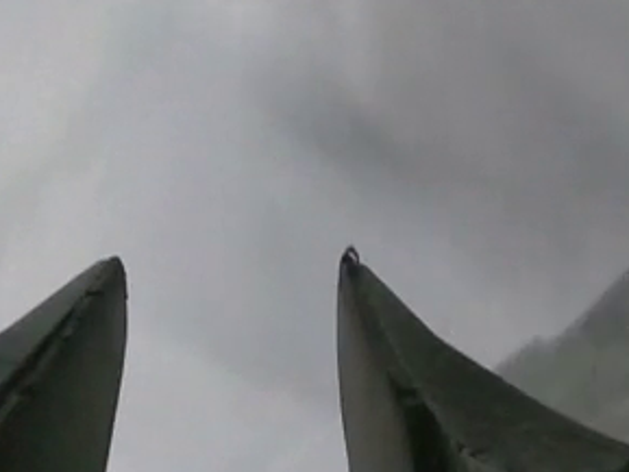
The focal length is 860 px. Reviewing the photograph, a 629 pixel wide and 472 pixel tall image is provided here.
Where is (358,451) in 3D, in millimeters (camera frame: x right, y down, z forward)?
(6, 29, 119)

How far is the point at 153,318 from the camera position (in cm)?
23.9

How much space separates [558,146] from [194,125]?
0.316 feet

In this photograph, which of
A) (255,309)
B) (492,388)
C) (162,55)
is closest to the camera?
(492,388)

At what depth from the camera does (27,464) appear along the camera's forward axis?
9.0 cm

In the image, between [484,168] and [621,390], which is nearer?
[484,168]

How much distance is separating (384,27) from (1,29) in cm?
8.8

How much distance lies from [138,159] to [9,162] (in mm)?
31

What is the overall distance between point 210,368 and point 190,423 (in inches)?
0.89

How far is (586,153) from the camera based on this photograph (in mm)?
232

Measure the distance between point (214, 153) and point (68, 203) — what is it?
0.129 ft

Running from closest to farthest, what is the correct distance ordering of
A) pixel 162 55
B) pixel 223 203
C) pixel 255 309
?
pixel 162 55
pixel 223 203
pixel 255 309

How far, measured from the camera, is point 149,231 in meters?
0.223

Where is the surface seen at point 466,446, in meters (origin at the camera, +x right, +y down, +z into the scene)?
(0.012, 0.017, 0.072)

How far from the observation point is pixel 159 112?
204 millimetres

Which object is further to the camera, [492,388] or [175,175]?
[175,175]

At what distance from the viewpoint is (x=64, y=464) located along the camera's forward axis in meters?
0.106

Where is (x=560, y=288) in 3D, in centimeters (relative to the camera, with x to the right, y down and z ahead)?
(7.2, 1.5, 25.9)

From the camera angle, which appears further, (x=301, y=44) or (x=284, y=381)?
(x=284, y=381)

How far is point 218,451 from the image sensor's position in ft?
0.897

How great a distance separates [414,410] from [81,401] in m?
0.049

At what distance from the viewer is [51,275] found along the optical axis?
22.6cm

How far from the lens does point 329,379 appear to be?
0.865ft
